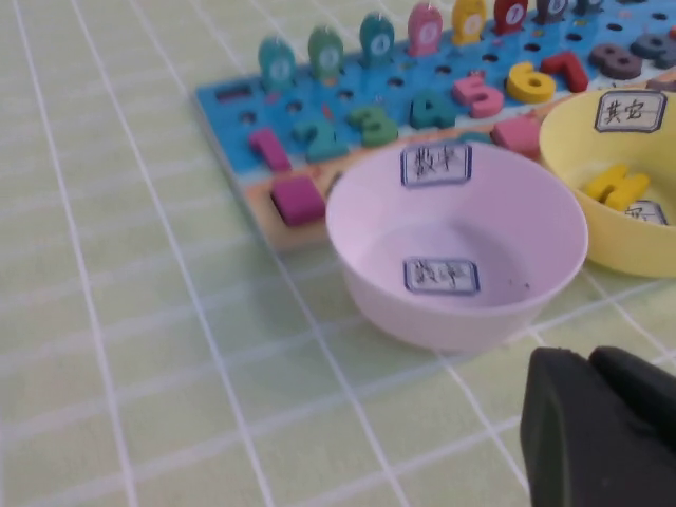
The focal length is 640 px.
whether the surface at (52,133) is farther from the viewer than the surface at (413,395)
(Y/N)
Y
Need depth of the surface at (552,249) from the camera. Measure in millimeters. No need to be exact.
299
Looking at this photo, what's the depth of the surface at (396,133) in millimeters? No need to be exact.
393
Work out how far the surface at (381,432) is from the camera's viewpoint. Measure in millimeters. No need to be exact.
264
Find the depth of the surface at (599,285). Measure in millimeters. No need to be exact.
329
Along the viewing direction, how far away is the surface at (138,161) in millimeters? No need to be exact.
374
